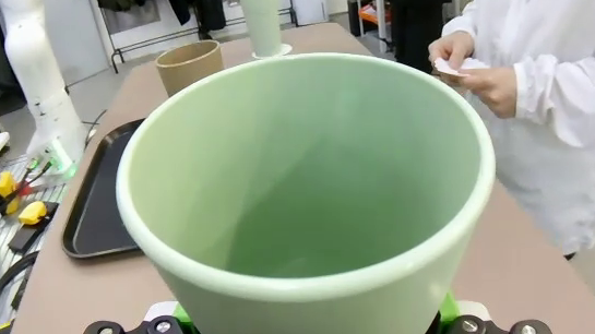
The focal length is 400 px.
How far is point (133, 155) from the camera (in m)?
0.09
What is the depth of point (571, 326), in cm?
26.5
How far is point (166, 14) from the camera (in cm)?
387.0
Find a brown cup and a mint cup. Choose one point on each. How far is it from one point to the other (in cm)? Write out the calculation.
Brown cup: pixel (183, 64), depth: about 44.5 cm
Mint cup: pixel (302, 193), depth: about 13.7 cm
Offset in the image plane: about 19.0 cm
Depth offset = 44.5 - 13.7 = 30.8 cm
Distance = sqrt(offset in the image plane^2 + depth offset^2) = sqrt(19.0^2 + 30.8^2) = 36.2 cm
